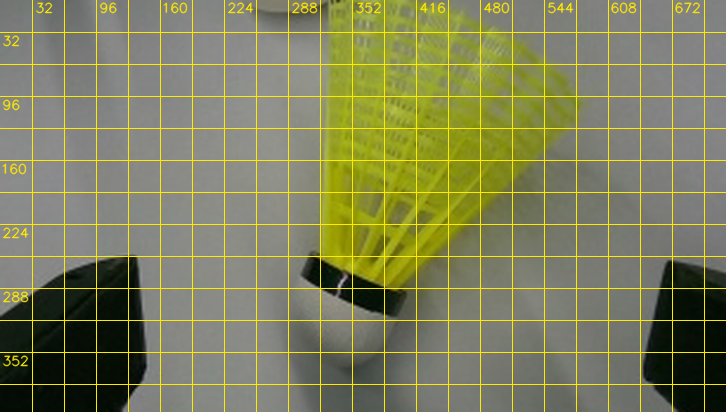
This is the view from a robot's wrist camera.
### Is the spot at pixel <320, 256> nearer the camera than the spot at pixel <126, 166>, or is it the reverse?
It looks like the spot at pixel <320, 256> is nearer.

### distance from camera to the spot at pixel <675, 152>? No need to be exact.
I'd say 15 centimeters.

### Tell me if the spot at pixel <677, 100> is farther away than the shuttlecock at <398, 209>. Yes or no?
yes

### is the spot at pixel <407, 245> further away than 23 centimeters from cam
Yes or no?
no

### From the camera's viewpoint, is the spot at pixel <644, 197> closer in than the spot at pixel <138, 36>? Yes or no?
yes

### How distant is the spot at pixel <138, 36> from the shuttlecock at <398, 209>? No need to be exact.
About 14 centimeters apart.

